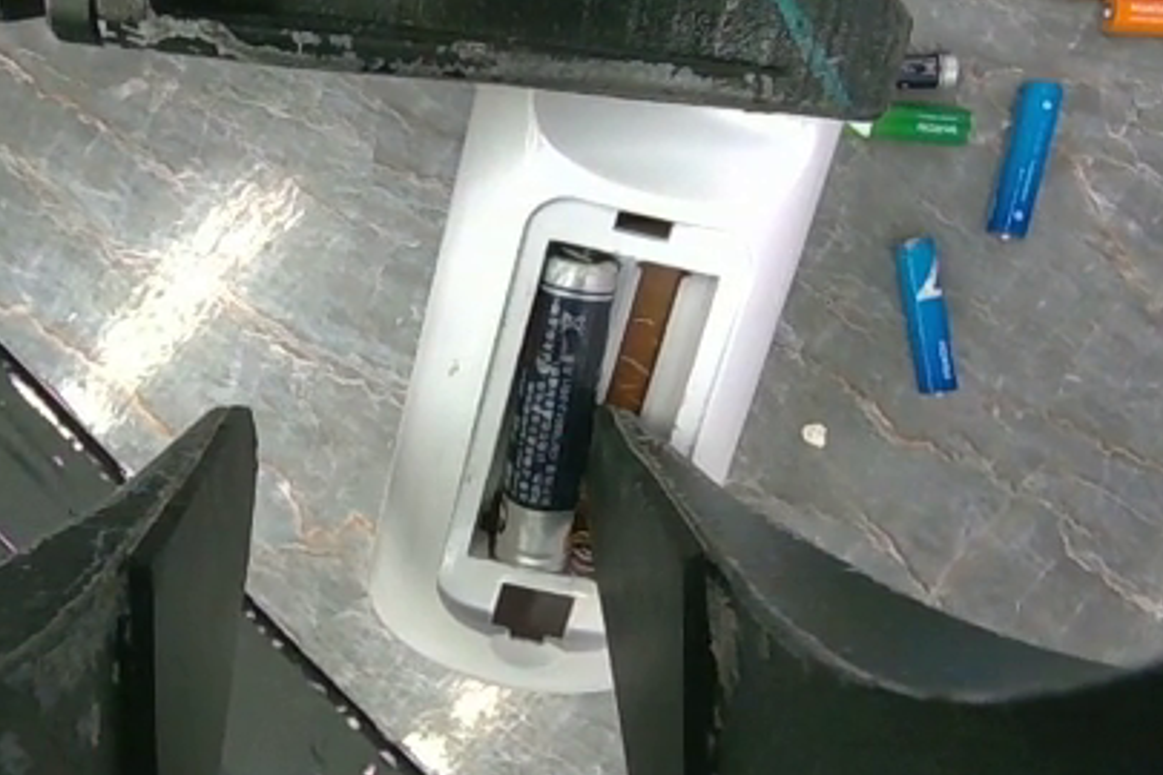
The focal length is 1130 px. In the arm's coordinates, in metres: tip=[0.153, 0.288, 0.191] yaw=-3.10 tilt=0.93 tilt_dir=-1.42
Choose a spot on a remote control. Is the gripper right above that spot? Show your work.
Remote control: pixel (509, 586)
Spot straight below the gripper: (416, 433)
Error right in the picture ≈ 0.013 m
Error up in the picture ≈ -0.021 m
Picture right, in the arm's axes = (cos(yaw), sin(yaw)) = (cos(-3.10), sin(-3.10)) = (-0.999, -0.042)
Picture up, in the arm's axes = (-sin(yaw), cos(yaw)) = (0.042, -0.999)
Move = error right · picture right + error up · picture up = 0.013 · (-0.999, -0.042) + (-0.021) · (0.042, -0.999) = (-0.014, 0.020) m
Target = tip + move = (0.153, 0.288) + (-0.014, 0.020) = (0.139, 0.308) m
Length of the move = √((-0.014)² + 0.020²) = 0.024 m
Lined up (within 0.02 m)? 0.024 ≥ 0.02, so no
